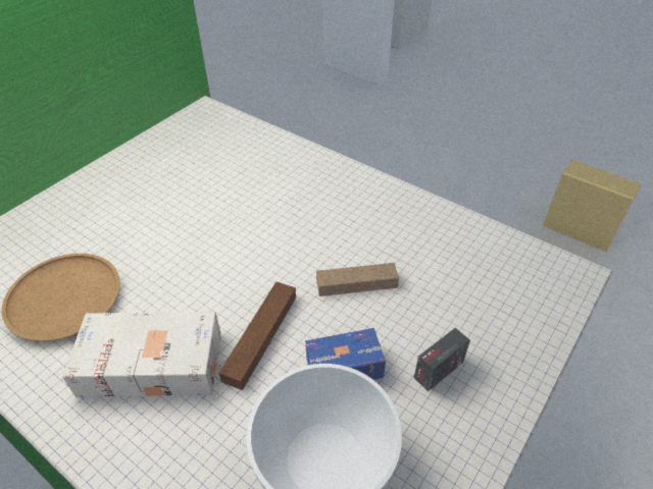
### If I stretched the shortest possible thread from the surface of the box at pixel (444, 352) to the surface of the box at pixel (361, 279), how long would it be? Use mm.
100 mm

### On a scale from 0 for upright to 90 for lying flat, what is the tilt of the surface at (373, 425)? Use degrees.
34°

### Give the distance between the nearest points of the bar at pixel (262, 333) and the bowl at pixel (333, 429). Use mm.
53 mm

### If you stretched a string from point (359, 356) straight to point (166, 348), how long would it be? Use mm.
195 mm

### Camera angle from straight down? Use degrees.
44°

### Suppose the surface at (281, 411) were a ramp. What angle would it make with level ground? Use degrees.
61°

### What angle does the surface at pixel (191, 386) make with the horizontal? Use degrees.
90°

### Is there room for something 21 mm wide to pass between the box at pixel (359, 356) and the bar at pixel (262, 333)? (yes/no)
yes

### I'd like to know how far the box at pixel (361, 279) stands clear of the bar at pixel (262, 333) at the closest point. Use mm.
27 mm

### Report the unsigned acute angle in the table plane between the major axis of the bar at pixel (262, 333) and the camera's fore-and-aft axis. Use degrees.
23°

